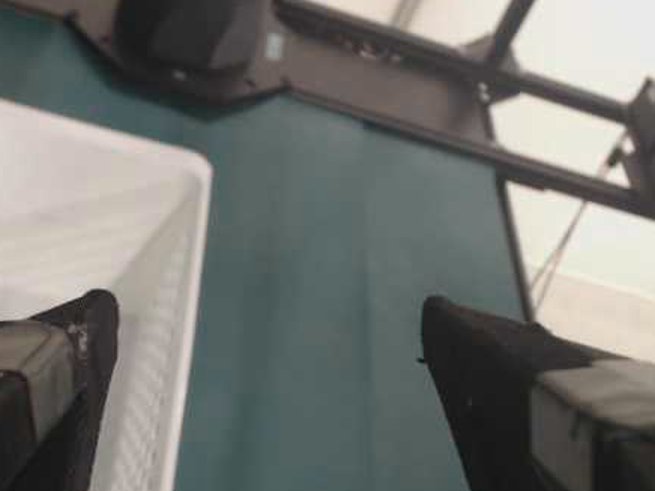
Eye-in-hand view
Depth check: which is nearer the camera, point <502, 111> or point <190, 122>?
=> point <190, 122>
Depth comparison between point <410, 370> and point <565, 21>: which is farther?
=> point <565, 21>
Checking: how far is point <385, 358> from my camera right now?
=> 665 millimetres
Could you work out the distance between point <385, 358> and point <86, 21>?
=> 373 millimetres
